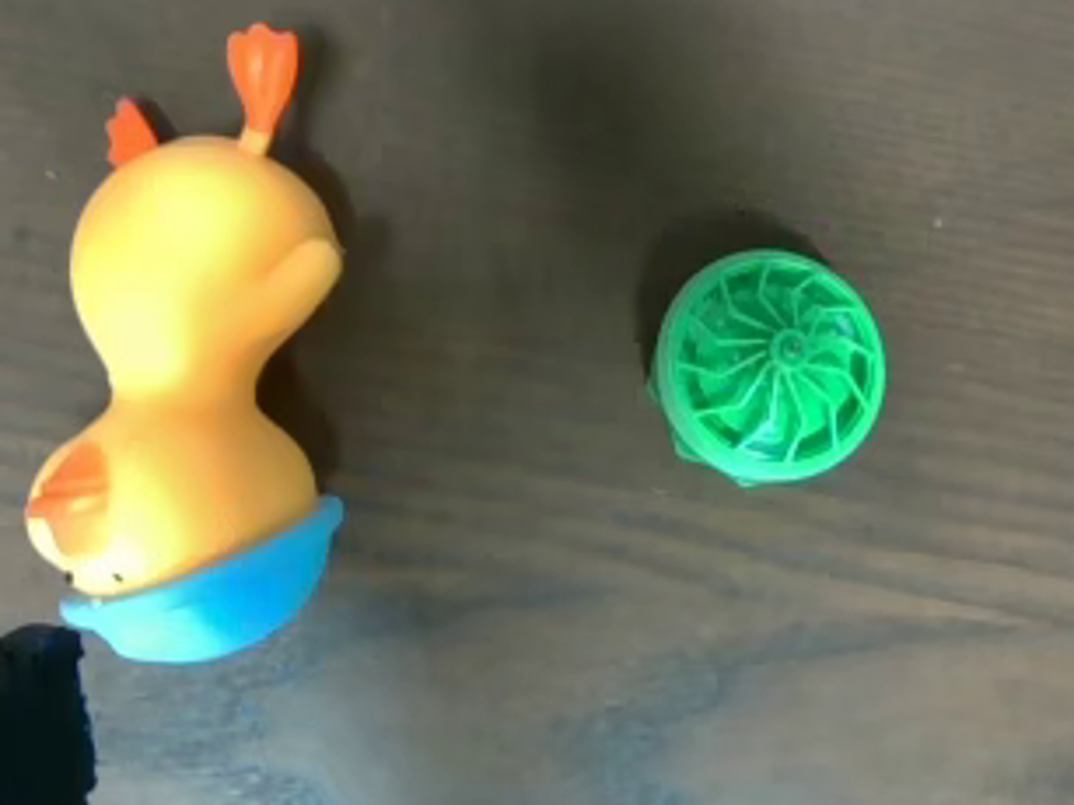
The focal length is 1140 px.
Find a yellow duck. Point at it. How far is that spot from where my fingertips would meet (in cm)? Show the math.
Where the fingertips would meet: at (602, 690), depth ~ 9.5 cm
Yellow duck: at (180, 519), depth ~ 20.4 cm
Forward = object depth - fingertip depth = 20.4 - 9.5 = 10.9 cm
Right of the fingertips ~ -7.7 cm
Down from the fingertips ~ 0.8 cm
Total distance = sqrt(forward**2 + right**2 + down**2) = sqrt(10.9**2 + (-7.7)**2 + 0.8**2) = 13.4 cm
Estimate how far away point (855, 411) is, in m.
0.25
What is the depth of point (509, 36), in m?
0.29
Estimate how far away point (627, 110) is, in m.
0.29
